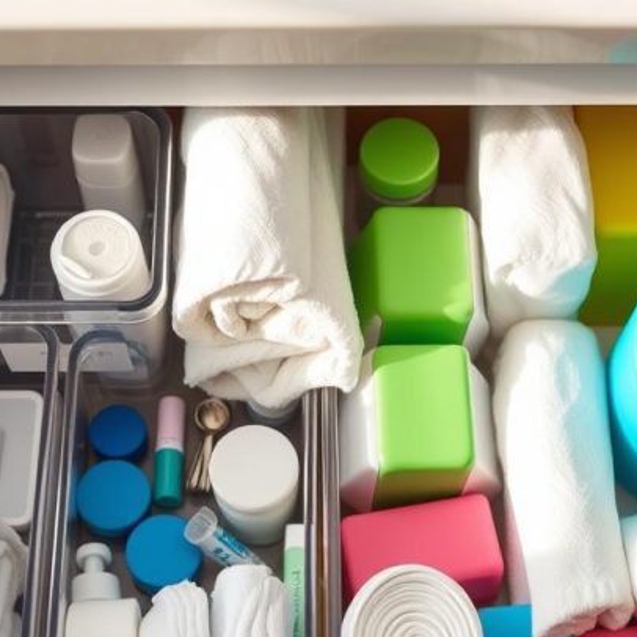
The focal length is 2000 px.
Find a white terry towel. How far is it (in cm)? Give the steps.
Pixel: (560, 480)
Edge pixels: (542, 320), (573, 636)
Size in the image = sqrt((573 - 542)^2 + (636 - 320)^2) = 318 px
Actual size: about 15.2 cm
Distance from the camera = focal length * actual size / size in the image = 2000 * 15.2 / 318 = 95.6 cm
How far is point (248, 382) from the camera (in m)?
0.997
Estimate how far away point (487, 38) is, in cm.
87.9
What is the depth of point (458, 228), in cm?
100.8
